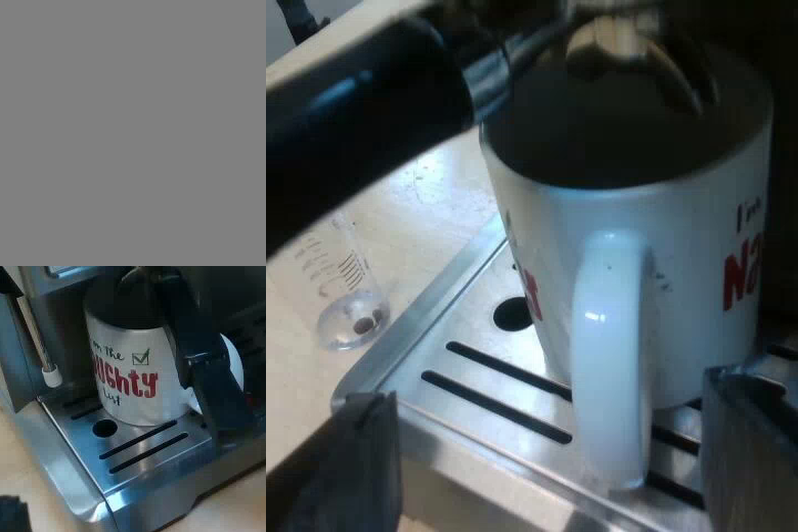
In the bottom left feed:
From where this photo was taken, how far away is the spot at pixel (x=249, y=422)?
288 mm
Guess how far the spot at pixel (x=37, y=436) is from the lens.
486 mm
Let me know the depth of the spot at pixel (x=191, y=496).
462 mm
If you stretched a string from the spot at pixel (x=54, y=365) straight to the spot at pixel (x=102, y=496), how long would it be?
107 mm
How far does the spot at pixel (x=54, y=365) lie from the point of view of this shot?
474 mm
